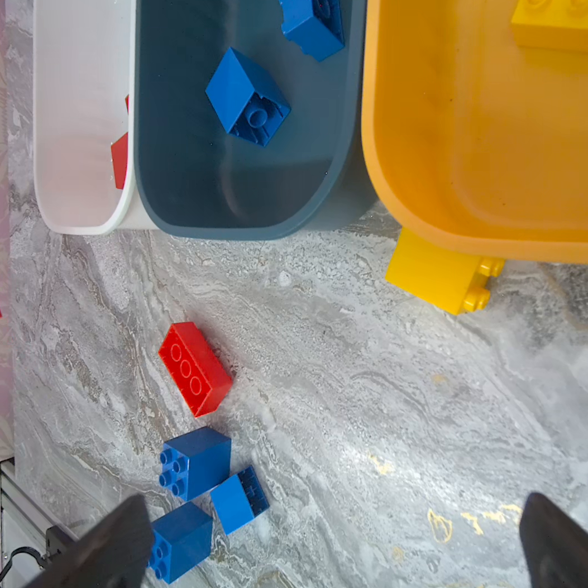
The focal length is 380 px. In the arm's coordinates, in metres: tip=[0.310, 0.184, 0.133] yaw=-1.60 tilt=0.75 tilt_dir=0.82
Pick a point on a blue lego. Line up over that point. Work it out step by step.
Blue lego: at (252, 108)
Going straight down, the gripper lands at: (462, 405)
Offset right in the image: about -0.120 m
Offset up in the image: about 0.164 m
Image right, in the arm's axes = (cos(yaw), sin(yaw)) = (cos(-1.60), sin(-1.60)) = (-0.029, -1.000)
Image up, in the arm's axes = (-sin(yaw), cos(yaw)) = (1.000, -0.029)
Move = offset right * image right + offset up * image up = -0.120 * (-0.029, -1.000) + 0.164 * (1.000, -0.029) = (0.167, 0.115) m
Target = tip + move = (0.310, 0.184) + (0.167, 0.115) = (0.477, 0.299) m
Length of the move = sqrt(0.167^2 + 0.115^2) = 0.203 m
Already lined up (within 0.02 m)? 0.203 >= 0.02, so no
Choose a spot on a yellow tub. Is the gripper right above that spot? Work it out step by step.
Yellow tub: at (513, 166)
Going straight down, the gripper lands at: (462, 405)
Offset right in the image: about 0.025 m
Offset up in the image: about 0.109 m
Image right, in the arm's axes = (cos(yaw), sin(yaw)) = (cos(-1.60), sin(-1.60)) = (-0.029, -1.000)
Image up, in the arm's axes = (-sin(yaw), cos(yaw)) = (1.000, -0.029)
Move = offset right * image right + offset up * image up = 0.025 * (-0.029, -1.000) + 0.109 * (1.000, -0.029) = (0.108, -0.028) m
Target = tip + move = (0.310, 0.184) + (0.108, -0.028) = (0.418, 0.156) m
Length of the move = sqrt(0.108^2 + (-0.028)^2) = 0.112 m
Lined up (within 0.02 m)? 0.112 >= 0.02, so no
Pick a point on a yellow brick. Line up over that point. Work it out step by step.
Yellow brick: at (565, 8)
Going straight down, the gripper lands at: (462, 405)
Offset right in the image: about 0.046 m
Offset up in the image: about 0.155 m
Image right, in the arm's axes = (cos(yaw), sin(yaw)) = (cos(-1.60), sin(-1.60)) = (-0.029, -1.000)
Image up, in the arm's axes = (-sin(yaw), cos(yaw)) = (1.000, -0.029)
Move = offset right * image right + offset up * image up = 0.046 * (-0.029, -1.000) + 0.155 * (1.000, -0.029) = (0.154, -0.050) m
Target = tip + move = (0.310, 0.184) + (0.154, -0.050) = (0.464, 0.134) m
Length of the move = sqrt(0.154^2 + (-0.050)^2) = 0.162 m
Already lined up (within 0.02 m)? 0.162 >= 0.02, so no
